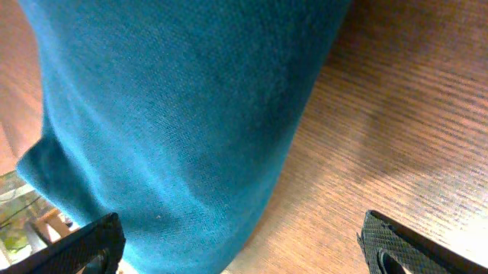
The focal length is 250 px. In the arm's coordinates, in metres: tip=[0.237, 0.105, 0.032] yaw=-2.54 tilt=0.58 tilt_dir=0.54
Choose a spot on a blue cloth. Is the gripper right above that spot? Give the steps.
Blue cloth: at (178, 77)
Spot straight below the gripper: (269, 196)
Gap right in the image: about -0.013 m
Gap up in the image: about 0.056 m
Image right, in the arm's axes = (cos(yaw), sin(yaw)) = (cos(-2.54), sin(-2.54)) = (-0.824, -0.566)
Image up, in the arm's axes = (-sin(yaw), cos(yaw)) = (0.566, -0.824)
Move = gap right * image right + gap up * image up = -0.013 * (-0.824, -0.566) + 0.056 * (0.566, -0.824) = (0.042, -0.039) m
Target = tip + move = (0.237, 0.105) + (0.042, -0.039) = (0.279, 0.066) m
Distance to move = sqrt(0.042^2 + (-0.039)^2) = 0.057 m
Lined up (within 0.02 m)? 0.057 >= 0.02, so no
